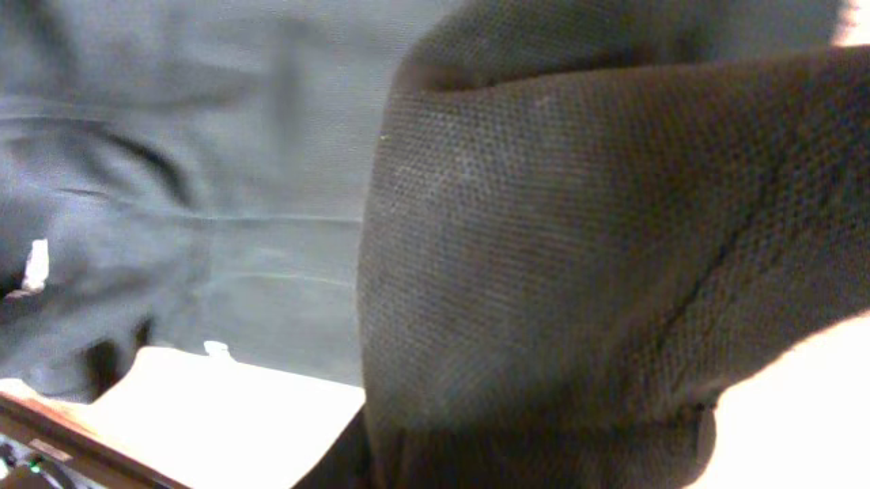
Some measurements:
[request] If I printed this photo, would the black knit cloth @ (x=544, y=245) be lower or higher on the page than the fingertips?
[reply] Higher.
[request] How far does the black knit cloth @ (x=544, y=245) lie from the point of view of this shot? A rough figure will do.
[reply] Approximately 66 mm.
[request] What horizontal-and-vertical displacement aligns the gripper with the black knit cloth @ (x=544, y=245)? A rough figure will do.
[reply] Right 17 mm and up 43 mm.
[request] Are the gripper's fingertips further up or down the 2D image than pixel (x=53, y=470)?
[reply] Up.
